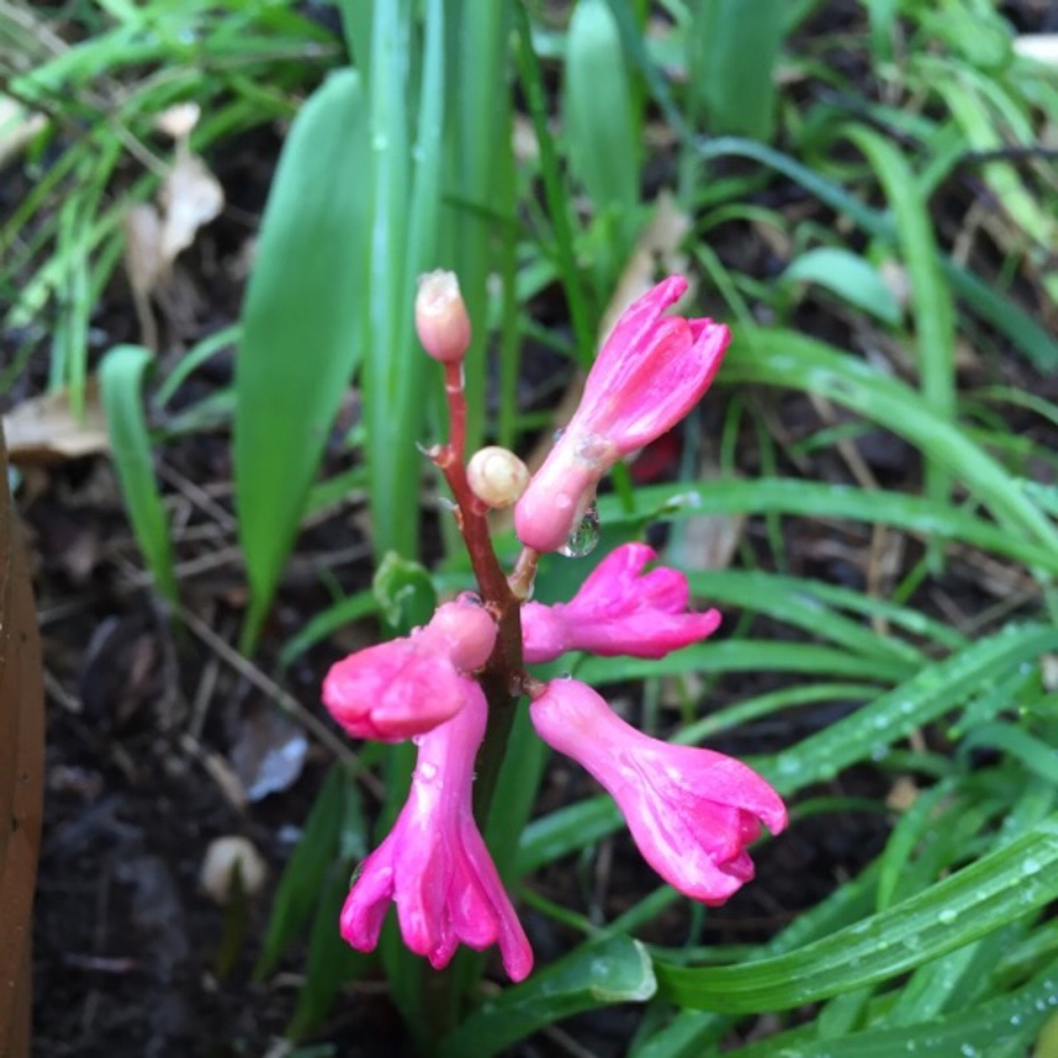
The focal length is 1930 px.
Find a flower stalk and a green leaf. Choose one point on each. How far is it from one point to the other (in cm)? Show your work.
Flower stalk: pixel (515, 632), depth: about 19.3 cm
Green leaf: pixel (298, 328), depth: about 30.4 cm
Difference across the image: about 5.5 cm
Depth difference = 30.4 - 19.3 = 11.1 cm
Total distance = sqrt(difference across the image^2 + depth difference^2) = sqrt(5.5^2 + 11.1^2) = 12.4 cm
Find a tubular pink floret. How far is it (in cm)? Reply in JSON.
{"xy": [439, 860], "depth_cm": 18.7}
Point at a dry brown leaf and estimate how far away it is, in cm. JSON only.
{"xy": [187, 201], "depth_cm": 40.1}
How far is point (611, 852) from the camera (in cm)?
33.5
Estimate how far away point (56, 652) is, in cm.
34.4
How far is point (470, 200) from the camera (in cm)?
28.7
